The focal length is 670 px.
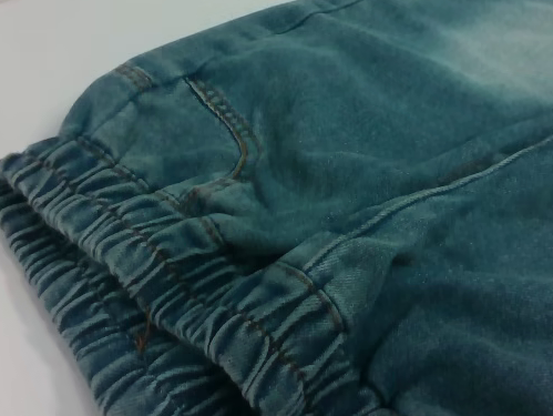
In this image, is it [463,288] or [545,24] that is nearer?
[463,288]

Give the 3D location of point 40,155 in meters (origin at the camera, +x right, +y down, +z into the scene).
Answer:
(-0.097, -0.021, 0.276)

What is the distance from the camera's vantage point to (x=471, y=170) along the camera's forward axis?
296mm

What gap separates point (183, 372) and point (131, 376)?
1.7 centimetres

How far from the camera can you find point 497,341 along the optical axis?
237 mm

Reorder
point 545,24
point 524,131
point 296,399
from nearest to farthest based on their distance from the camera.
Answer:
point 296,399 < point 524,131 < point 545,24

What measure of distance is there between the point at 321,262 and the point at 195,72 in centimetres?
15.6

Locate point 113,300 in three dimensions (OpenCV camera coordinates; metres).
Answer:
(-0.058, 0.033, 0.241)

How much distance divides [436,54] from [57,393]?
0.935 feet

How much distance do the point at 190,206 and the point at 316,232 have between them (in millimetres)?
52

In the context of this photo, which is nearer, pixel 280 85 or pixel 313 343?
pixel 313 343

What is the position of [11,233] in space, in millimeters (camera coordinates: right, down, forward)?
(-104, 10, 264)

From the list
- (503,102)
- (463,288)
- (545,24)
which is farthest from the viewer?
(545,24)

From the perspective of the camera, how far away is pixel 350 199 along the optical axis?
0.942 ft

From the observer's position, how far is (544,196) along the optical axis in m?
0.289

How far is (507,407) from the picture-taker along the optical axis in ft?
0.722

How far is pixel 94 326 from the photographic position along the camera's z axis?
0.767 feet

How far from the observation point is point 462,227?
10.67 inches

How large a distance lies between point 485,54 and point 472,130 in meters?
0.081

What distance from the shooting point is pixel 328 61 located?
374 mm

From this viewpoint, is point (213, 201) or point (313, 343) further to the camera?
point (213, 201)

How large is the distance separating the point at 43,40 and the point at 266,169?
0.161 metres

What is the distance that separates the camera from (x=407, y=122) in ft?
1.135
